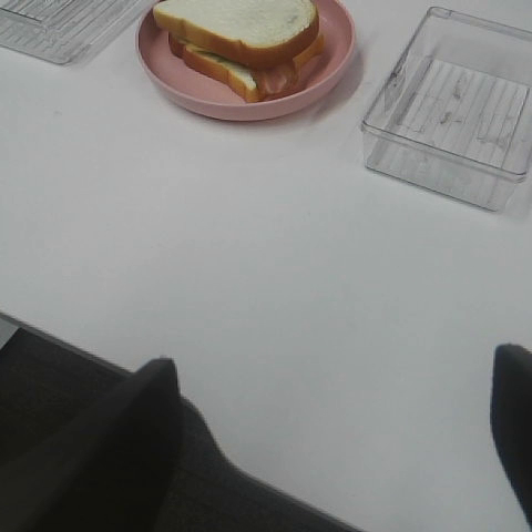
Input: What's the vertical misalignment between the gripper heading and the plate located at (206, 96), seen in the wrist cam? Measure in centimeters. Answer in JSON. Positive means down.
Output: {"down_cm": -1.9}
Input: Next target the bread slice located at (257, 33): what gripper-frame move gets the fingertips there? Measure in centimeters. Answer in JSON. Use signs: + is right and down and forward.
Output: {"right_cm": -5.2, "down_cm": -7.2, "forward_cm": 41.7}
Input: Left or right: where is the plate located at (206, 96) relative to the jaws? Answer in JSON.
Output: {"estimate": "left"}
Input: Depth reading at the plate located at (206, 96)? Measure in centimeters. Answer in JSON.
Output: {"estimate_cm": 50.9}
